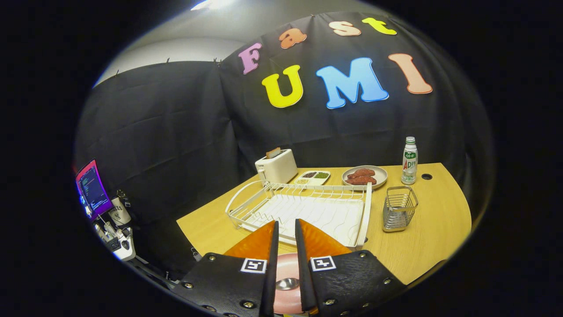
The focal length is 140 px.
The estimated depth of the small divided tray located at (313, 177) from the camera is 0.707 m.
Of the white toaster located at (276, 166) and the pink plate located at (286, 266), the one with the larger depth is the white toaster.
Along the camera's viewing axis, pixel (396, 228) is 0.230 m out.
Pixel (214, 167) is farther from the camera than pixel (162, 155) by 0.326 m.
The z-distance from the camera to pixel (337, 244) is 0.087 m.
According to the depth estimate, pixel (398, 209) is 0.225 m from the camera.
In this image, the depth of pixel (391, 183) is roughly 0.456 m.
